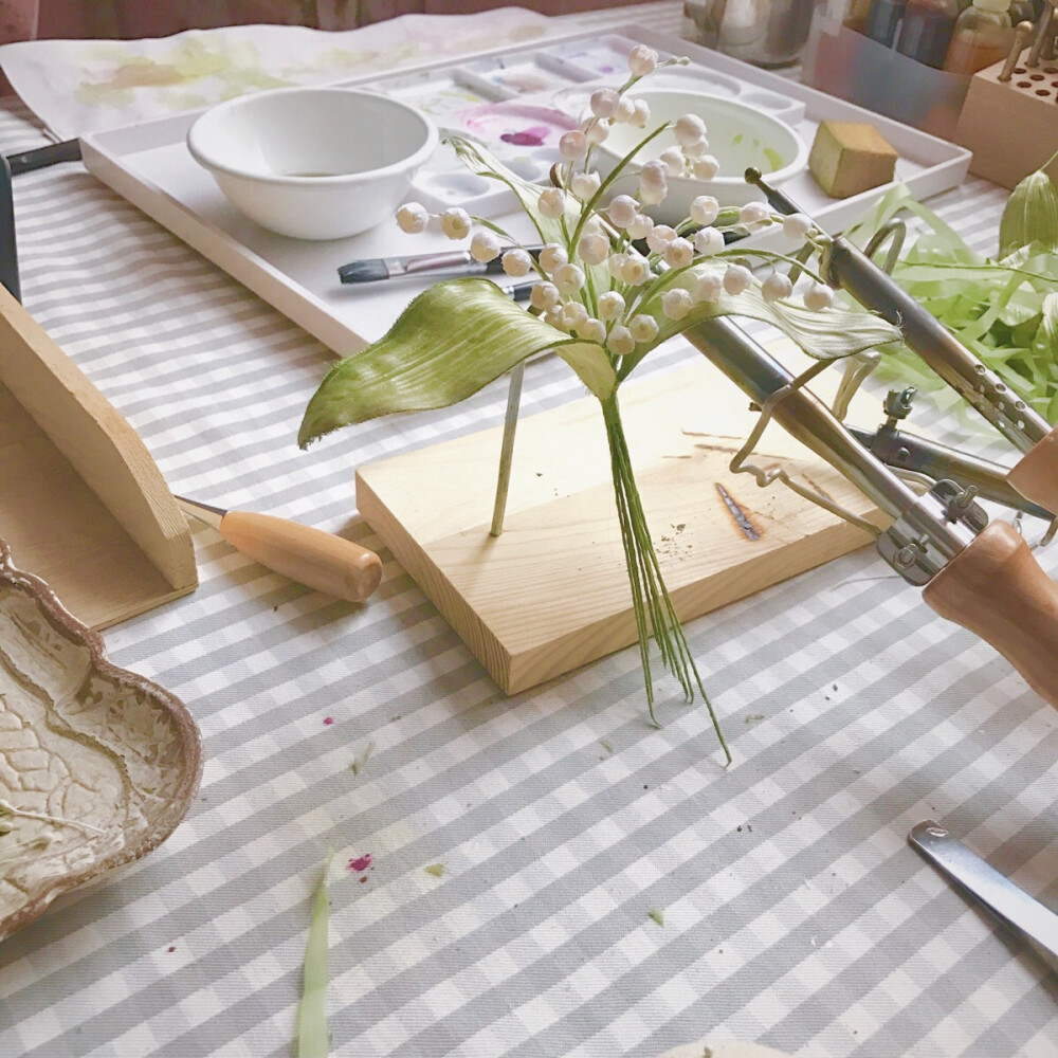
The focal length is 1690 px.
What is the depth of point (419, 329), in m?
0.532
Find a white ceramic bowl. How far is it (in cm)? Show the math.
Position in the image: (312, 158)
Edge pixels: (192, 153), (424, 160)
Span in pixels = √((424 − 192)² + (160 − 153)²) = 232 px
Actual span ≈ 11.0 cm
Distance from the camera = focal length × actual span / span in pixels = 1690 × 11.0 / 232 = 80.1 cm
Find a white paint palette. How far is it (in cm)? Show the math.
Position in the image: (443, 184)
Edge pixels: (151, 216), (964, 152)
Span in pixels = √((964 − 151)² + (216 − 152)²) = 816 px
Actual span ≈ 41.4 cm
Distance from the camera = focal length × actual span / span in pixels = 1690 × 41.4 / 816 = 85.7 cm
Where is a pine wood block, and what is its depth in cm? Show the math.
Position in the image: (577, 522)
Edge pixels: (399, 555), (847, 484)
Span in pixels = √((847 − 399)² + (555 − 484)²) = 454 px
Actual span ≈ 17.0 cm
Distance from the camera = focal length × actual span / span in pixels = 1690 × 17.0 / 454 = 63.3 cm
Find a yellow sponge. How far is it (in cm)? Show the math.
Position in the image: (851, 158)
Edge pixels: (810, 153), (895, 163)
Span in pixels = √((895 − 810)² + (163 − 153)²) = 86 px
Actual span ≈ 4.3 cm
Distance from the camera = focal length × actual span / span in pixels = 1690 × 4.3 / 86 = 84.5 cm
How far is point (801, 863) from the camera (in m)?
0.557
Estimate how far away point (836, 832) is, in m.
0.566
